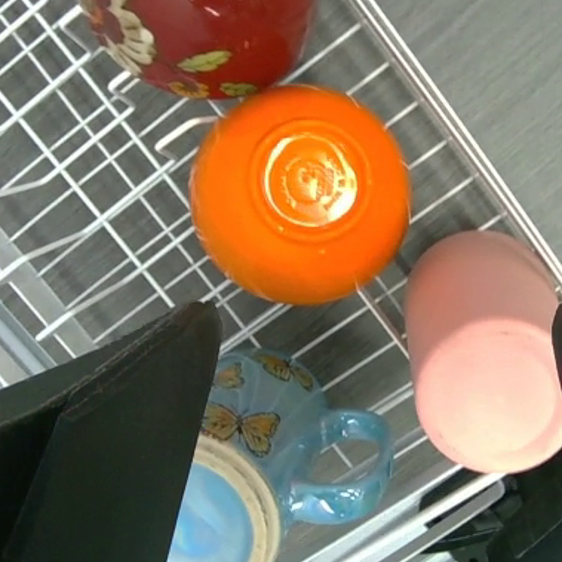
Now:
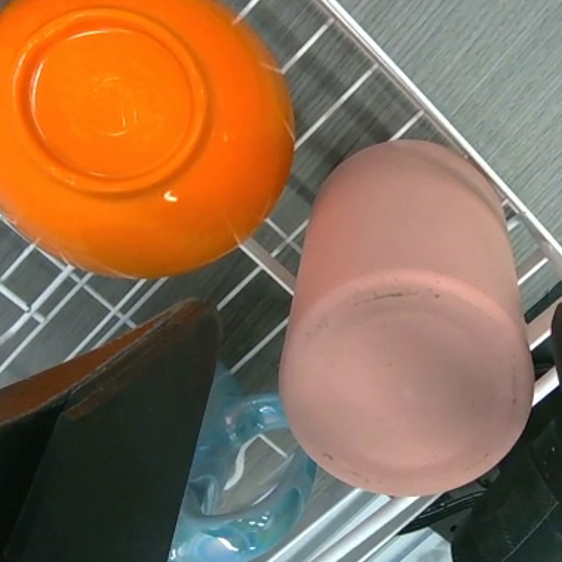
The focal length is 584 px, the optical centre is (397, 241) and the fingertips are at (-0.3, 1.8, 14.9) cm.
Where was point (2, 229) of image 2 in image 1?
[176, 252]
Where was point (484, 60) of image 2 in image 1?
[552, 178]
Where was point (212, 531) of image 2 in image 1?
[318, 494]
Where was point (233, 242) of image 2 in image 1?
[353, 287]
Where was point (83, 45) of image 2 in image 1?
[300, 141]
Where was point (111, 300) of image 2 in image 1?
[242, 319]
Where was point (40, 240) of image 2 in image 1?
[235, 265]
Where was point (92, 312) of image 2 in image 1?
[225, 326]
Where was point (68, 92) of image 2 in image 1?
[283, 170]
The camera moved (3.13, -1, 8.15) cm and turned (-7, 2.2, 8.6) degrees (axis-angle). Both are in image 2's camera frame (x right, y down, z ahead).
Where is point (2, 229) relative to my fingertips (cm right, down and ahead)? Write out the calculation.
Match in image 1: (176, 252)
Lens distortion: small
Without the rotation = (176, 252) rotated by (7, -2.2, -8.6) degrees = (148, 216)
Shift in x = 148 - 2 = 146 px
Pixels from centre = 148 - 397 = -249 px
Depth = (focal length · move right - pixels from centre · move ahead) / shift = (584 · 3.13 - (-249) · 8.15) / 146 = (1827.92 - (-2029.35)) / 146 = 3857.27 / 146 = 26.4 cm
Right of the camera ≈ -18.1 cm
Down from the camera ≈ -0.6 cm
Offset = (right, down, depth) - fingertips = (-18.1, -0.6, 26.4) - (-0.3, 1.8, 14.9) = (-17.8, -2.4, 11.5) cm
Between the fingers? no
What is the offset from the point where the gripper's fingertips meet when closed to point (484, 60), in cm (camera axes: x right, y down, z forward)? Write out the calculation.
Match in image 1: (552, 178)
Lens distortion: small
Without the rotation = (552, 178) rotated by (7, -2.2, -8.6) degrees = (515, 84)
Shift in x = 515 - 484 = 31 px
Pixels from centre = 515 - 397 = 118 px
Depth = (focal length · move right - pixels from centre · move ahead) / shift = (584 · 3.13 - 118 · 8.15) / 31 = (1827.92 - 961.7) / 31 = 866.22 / 31 = 27.9 cm
Right of the camera = (x - centre x) · depth / focal length = (484 - 397) · 27.9 / 584 = 4.2 cm
Down from the camera = (y - centre y) · depth / focal length = (60 - 241) · 27.9 / 584 = -8.6 cm
Offset = (right, down, depth) - fingertips = (4.2, -8.6, 27.9) - (-0.3, 1.8, 14.9) = (4.5, -10.4, 13.0) cm
Between the fingers? no
